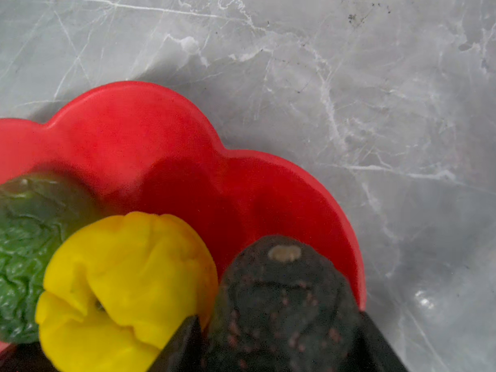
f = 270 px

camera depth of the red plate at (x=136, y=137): 14.2 centimeters
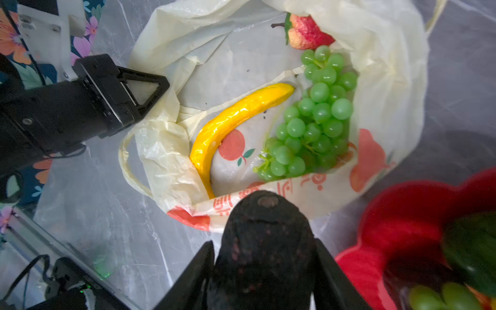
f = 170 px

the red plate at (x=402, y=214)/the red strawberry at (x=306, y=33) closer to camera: The red plate
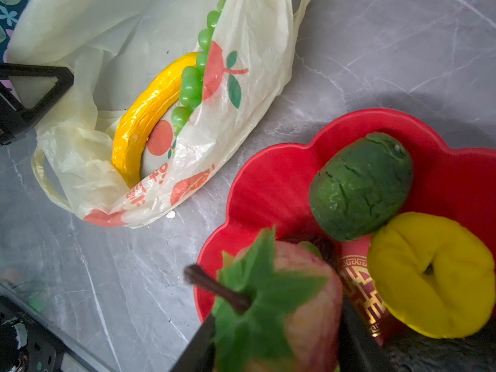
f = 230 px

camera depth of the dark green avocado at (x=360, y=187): 12.4 centimeters
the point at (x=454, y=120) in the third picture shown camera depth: 15.3 centimeters
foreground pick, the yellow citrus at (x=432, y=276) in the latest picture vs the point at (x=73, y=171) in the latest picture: The yellow citrus at (x=432, y=276) in the latest picture
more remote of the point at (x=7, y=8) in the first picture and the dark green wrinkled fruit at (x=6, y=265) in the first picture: The point at (x=7, y=8) in the first picture
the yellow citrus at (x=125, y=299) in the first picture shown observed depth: 10.2 centimeters
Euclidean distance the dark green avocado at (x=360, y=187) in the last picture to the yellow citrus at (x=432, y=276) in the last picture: 5.5 centimeters
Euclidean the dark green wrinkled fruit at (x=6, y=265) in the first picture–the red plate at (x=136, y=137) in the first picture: 7.1 centimeters
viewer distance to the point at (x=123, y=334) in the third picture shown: 30.8 centimeters
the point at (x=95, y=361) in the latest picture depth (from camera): 32.7 centimeters
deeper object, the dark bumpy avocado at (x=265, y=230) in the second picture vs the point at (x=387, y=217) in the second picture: The point at (x=387, y=217) in the second picture
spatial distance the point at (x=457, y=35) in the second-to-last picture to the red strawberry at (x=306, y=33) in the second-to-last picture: 16.4 centimeters
